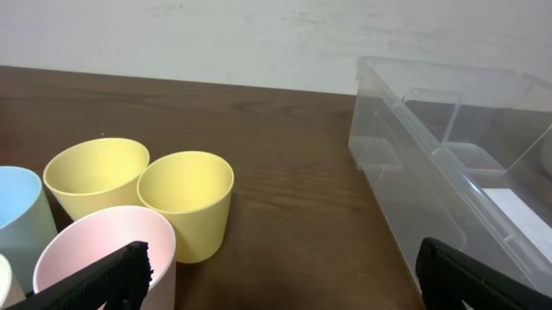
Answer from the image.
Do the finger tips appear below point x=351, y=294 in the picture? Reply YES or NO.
NO
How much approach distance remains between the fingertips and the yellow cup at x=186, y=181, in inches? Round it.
6in
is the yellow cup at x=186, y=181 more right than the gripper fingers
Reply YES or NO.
NO
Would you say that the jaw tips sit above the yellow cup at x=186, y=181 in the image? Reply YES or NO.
NO
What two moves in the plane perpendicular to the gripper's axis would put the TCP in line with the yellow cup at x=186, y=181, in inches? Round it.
4in left, 3in down
